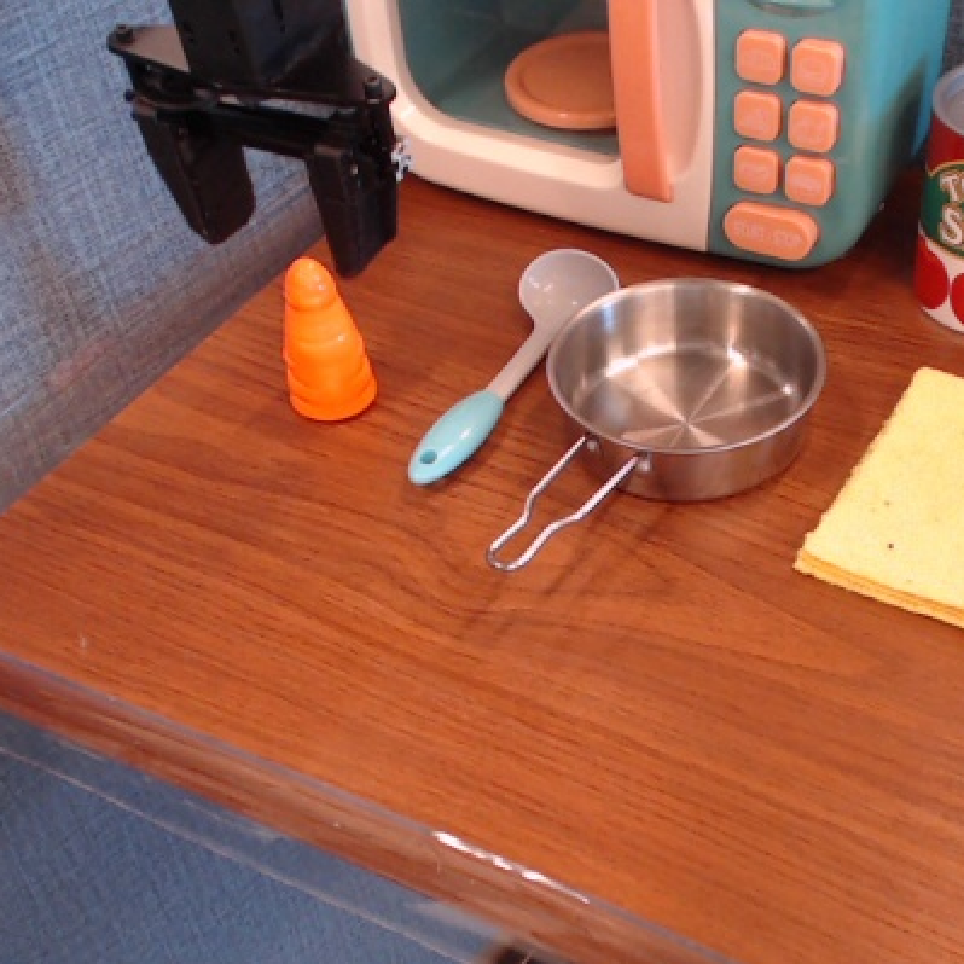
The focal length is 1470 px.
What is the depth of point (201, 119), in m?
0.469
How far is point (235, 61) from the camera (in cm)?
43.6
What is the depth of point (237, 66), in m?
0.437
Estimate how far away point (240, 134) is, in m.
0.466
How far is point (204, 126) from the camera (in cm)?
47.1
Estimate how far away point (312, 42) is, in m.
0.454
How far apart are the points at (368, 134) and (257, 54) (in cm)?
3.8
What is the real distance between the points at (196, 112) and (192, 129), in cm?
0.8
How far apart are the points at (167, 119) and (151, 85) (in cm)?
1.4
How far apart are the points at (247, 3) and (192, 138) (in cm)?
6.7
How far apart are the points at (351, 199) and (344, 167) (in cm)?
1.1
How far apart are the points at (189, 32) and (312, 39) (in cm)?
3.7
